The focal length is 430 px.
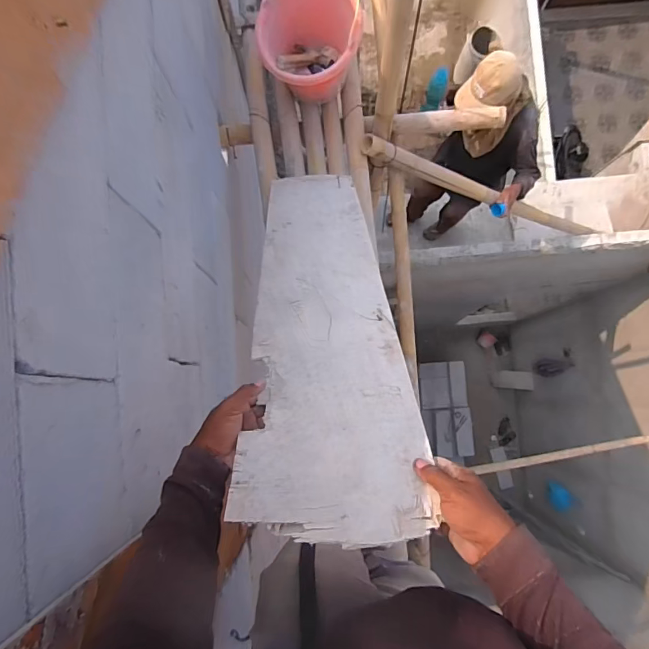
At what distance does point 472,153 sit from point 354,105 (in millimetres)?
947

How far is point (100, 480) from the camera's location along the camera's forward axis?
1.740 feet

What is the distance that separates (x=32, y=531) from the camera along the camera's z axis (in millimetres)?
397

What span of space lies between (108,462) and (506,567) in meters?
0.49

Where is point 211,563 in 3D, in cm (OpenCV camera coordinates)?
(-12.1, 25.7, 43.2)

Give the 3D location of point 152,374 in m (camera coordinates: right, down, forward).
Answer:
(-0.291, 0.092, 0.729)

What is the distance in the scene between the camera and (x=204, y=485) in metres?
0.50

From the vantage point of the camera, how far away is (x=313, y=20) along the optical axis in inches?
52.17

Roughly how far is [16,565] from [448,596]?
0.43 meters

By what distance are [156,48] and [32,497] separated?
867mm

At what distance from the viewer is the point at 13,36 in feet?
1.50

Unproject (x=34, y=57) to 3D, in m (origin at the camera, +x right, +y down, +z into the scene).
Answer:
(-0.300, -0.269, 0.489)

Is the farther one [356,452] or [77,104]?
[77,104]

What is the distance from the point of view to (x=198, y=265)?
3.463ft

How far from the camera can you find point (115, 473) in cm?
56.8

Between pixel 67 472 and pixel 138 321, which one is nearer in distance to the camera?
pixel 67 472

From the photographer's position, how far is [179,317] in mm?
914

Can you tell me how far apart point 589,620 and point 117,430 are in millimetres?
594

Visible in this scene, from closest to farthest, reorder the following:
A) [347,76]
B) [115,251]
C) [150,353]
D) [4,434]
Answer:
[4,434] → [115,251] → [150,353] → [347,76]

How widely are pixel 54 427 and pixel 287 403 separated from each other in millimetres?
276

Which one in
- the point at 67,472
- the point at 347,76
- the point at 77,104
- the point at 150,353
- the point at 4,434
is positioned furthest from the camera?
the point at 347,76

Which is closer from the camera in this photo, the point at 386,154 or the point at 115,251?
the point at 115,251

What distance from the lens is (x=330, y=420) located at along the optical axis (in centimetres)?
56.8
